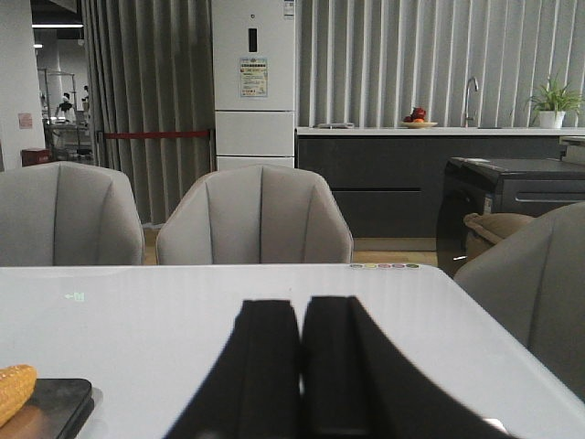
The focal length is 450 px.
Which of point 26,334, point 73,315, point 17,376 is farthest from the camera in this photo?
point 73,315

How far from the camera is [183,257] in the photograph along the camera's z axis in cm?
112.5

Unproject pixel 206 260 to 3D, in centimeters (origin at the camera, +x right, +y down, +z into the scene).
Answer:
(-21.7, 13.3, 116.6)

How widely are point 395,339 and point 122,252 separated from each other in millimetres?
740

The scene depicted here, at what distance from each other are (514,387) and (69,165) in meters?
1.151

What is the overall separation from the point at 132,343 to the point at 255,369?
0.562 m

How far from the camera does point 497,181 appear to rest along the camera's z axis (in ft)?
5.826

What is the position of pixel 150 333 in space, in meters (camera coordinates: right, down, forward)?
(-0.192, 0.171, 0.622)

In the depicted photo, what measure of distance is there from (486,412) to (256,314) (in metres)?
0.446

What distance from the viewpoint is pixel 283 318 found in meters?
0.107

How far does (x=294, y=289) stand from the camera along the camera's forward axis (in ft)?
2.540

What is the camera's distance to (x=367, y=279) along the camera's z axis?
81.9 cm

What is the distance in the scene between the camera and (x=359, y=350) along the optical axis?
0.091 m

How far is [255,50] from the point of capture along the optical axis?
10.639ft

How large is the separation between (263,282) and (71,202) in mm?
661

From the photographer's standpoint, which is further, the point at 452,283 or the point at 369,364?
the point at 452,283

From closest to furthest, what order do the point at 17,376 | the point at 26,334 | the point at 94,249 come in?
the point at 17,376 < the point at 26,334 < the point at 94,249

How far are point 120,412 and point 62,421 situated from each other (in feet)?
0.251

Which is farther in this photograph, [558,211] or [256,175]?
[256,175]

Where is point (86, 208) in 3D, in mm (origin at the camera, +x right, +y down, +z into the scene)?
(-526, -2, 1171)

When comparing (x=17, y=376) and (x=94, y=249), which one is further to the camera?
(x=94, y=249)

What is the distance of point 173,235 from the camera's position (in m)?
1.113

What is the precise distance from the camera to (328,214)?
1113 mm
